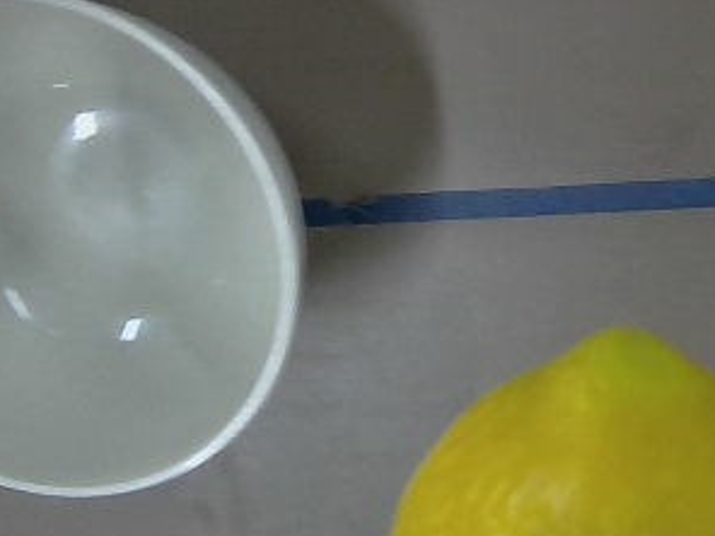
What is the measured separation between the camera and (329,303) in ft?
1.31

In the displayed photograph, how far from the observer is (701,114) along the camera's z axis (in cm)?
34.9

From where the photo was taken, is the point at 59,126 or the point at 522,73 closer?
the point at 522,73

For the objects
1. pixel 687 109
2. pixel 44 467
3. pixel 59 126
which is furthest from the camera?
pixel 59 126

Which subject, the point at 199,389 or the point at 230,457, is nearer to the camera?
the point at 199,389

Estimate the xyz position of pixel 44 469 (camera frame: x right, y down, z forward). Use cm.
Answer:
(-9.6, 6.3, 37.1)

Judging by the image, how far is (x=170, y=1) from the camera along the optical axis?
0.38 m

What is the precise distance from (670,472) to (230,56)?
282 millimetres

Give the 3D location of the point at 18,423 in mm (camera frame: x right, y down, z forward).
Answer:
(-108, 50, 385)

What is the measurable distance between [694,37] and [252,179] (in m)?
0.15

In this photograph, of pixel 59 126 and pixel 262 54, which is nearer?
pixel 262 54

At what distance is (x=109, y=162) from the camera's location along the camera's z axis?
0.40 meters

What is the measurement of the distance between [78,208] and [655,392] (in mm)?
310

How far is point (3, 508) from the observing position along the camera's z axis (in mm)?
459

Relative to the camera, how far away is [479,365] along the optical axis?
0.39 meters

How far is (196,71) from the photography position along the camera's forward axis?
0.32 m

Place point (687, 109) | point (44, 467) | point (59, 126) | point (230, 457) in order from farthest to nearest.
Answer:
point (230, 457)
point (59, 126)
point (44, 467)
point (687, 109)

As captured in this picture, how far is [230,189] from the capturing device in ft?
1.29

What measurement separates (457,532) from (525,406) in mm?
18

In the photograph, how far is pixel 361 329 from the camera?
15.75 inches

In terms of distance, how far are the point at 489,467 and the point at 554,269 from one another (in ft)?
0.81

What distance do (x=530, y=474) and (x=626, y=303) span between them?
10.01 inches

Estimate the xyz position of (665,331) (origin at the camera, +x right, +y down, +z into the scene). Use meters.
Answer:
(0.104, 0.022, 0.374)
